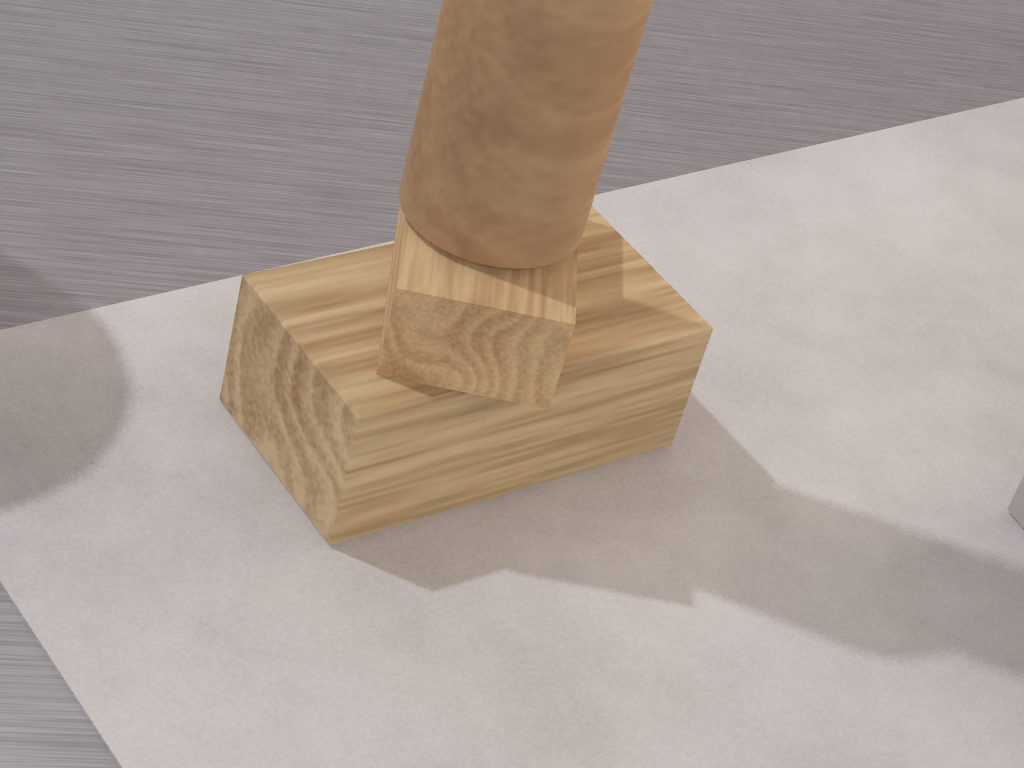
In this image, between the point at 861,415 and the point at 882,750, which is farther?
the point at 861,415

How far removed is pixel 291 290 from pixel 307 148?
0.106 m

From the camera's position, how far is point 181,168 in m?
0.503

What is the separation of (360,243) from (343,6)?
0.340 ft

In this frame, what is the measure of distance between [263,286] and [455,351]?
0.140 feet

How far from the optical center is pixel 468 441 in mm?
422

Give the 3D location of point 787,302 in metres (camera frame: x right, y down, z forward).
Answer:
(0.064, -0.019, 0.516)

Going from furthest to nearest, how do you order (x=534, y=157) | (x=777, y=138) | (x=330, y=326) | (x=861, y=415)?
1. (x=777, y=138)
2. (x=861, y=415)
3. (x=330, y=326)
4. (x=534, y=157)

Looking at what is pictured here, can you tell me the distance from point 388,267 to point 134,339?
58 mm

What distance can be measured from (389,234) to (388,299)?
8.6 centimetres

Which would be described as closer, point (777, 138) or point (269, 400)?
point (269, 400)

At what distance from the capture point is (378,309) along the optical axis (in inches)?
16.70

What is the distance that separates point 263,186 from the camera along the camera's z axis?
50.5 cm

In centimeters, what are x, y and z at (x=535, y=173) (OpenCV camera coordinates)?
(0.4, -3.7, 39.3)

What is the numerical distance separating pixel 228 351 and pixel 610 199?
131 millimetres

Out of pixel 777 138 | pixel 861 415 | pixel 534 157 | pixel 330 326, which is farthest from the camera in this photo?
pixel 777 138

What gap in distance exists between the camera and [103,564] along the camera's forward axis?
0.402 m

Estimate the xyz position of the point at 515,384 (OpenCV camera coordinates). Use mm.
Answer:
(1, 0, 409)

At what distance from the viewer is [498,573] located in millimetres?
423

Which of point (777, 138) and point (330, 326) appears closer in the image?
point (330, 326)

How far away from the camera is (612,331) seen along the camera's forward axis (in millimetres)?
435

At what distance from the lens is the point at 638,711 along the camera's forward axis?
404 millimetres

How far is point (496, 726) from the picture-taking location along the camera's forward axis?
1.289 ft
